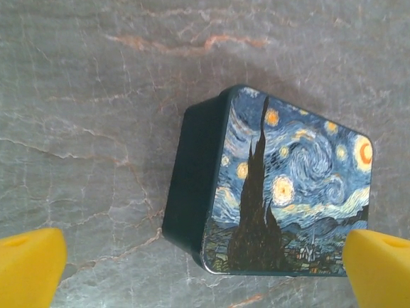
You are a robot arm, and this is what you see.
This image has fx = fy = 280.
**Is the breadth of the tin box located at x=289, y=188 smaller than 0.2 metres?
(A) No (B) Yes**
B

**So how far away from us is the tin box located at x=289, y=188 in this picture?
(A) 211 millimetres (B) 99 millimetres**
A

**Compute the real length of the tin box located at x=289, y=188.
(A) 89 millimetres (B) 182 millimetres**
B

